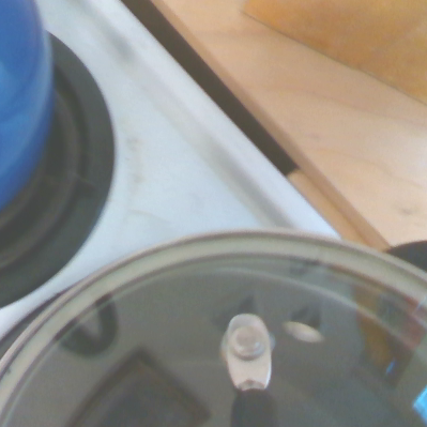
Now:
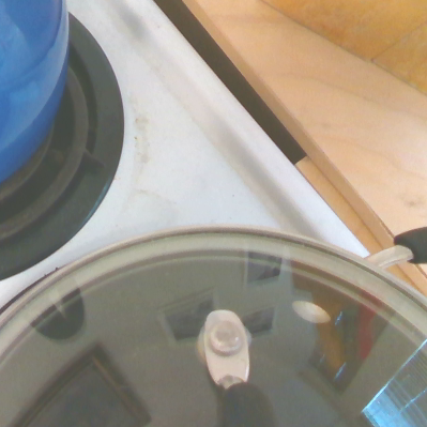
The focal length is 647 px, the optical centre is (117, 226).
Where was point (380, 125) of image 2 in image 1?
[370, 132]
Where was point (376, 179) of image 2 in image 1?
[368, 186]
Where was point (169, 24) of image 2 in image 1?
[156, 45]
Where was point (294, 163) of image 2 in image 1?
[286, 175]
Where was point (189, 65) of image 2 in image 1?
[178, 84]
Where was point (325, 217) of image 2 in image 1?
[319, 227]
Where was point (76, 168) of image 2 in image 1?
[70, 193]
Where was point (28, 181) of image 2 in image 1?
[23, 208]
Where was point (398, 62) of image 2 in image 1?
[384, 68]
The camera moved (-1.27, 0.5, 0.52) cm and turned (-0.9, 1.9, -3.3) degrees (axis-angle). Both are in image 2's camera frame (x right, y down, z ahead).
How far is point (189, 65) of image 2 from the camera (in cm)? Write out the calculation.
Same point in image 1: (178, 84)
Lens distortion: small
Corrected for the turn = (178, 84) rotated by (0.9, -1.9, 3.3) degrees = (165, 77)
Parallax in x = 165 - 189 = -24 px
Pixels from centre = 165 - 117 = 48 px
Depth = (focal length * move right - pixels from centre * move ahead) / parallax = (647 * (-1.27) - 48 * 0.52) / (-24) = (-821.69 - 24.96) / (-24) = -846.65 / (-24) = 35.3 cm
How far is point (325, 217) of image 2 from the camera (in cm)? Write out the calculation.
Same point in image 1: (319, 227)
Lens distortion: small
Corrected for the turn = (319, 227) rotated by (0.9, -1.9, 3.3) degrees = (296, 228)
Parallax in x = 296 - 325 = -29 px
Pixels from centre = 296 - 117 = 179 px
Depth = (focal length * move right - pixels from centre * move ahead) / parallax = (647 * (-1.27) - 179 * 0.52) / (-29) = (-821.69 - 93.08) / (-29) = -914.77 / (-29) = 31.5 cm
